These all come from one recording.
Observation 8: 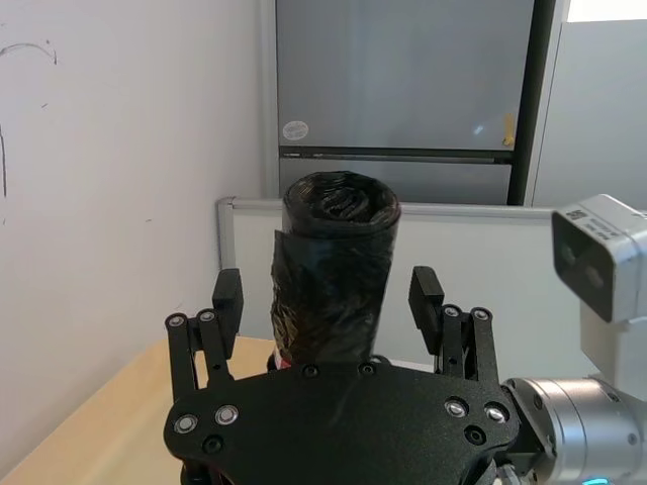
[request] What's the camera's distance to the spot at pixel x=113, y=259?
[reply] Approximately 527 millimetres.
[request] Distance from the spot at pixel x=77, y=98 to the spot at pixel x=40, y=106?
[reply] I get 52 millimetres.
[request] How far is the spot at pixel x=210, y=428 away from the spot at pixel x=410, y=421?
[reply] Somewhere around 50 millimetres.
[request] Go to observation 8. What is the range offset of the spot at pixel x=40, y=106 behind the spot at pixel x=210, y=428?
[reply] About 307 millimetres.
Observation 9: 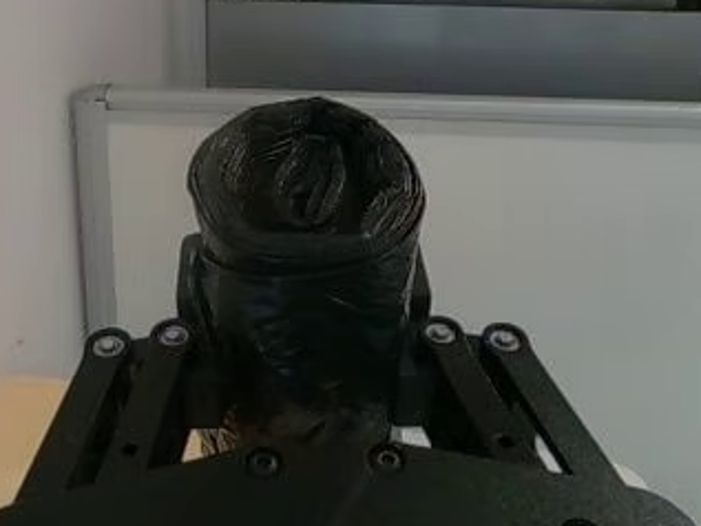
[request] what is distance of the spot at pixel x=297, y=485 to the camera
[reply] It's roughly 114 millimetres from the lens.
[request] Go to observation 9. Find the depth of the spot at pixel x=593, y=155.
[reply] That's 736 millimetres.
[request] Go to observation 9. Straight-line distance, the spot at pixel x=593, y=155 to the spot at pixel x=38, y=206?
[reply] Roughly 478 millimetres.
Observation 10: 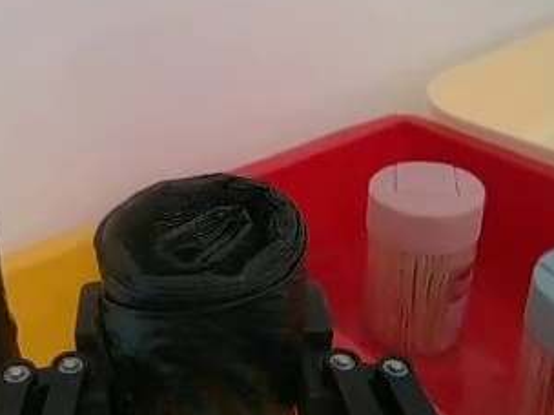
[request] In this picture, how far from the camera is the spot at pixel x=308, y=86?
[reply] It's roughly 479 millimetres from the lens.
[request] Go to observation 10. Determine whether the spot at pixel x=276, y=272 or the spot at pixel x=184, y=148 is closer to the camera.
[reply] I'd say the spot at pixel x=276, y=272.
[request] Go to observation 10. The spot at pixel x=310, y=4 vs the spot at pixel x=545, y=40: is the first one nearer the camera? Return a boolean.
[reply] true
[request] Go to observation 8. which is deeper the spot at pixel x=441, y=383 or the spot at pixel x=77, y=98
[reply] The spot at pixel x=77, y=98 is farther.
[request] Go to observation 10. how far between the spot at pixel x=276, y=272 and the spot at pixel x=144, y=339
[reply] Approximately 30 millimetres.
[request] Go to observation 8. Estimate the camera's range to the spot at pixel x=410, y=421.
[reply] Its depth is about 99 millimetres.
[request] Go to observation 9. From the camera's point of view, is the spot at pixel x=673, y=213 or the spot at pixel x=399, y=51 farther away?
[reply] I'd go with the spot at pixel x=399, y=51.
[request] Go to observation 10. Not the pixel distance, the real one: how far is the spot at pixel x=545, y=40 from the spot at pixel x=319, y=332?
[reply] I get 430 millimetres.
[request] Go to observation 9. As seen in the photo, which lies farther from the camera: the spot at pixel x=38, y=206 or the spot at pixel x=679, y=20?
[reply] The spot at pixel x=679, y=20.
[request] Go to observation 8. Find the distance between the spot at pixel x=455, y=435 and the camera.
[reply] Approximately 96 millimetres.
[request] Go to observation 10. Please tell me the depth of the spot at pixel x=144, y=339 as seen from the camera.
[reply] Somewhere near 144 millimetres.
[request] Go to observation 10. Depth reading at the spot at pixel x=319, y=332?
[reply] Its depth is about 161 millimetres.
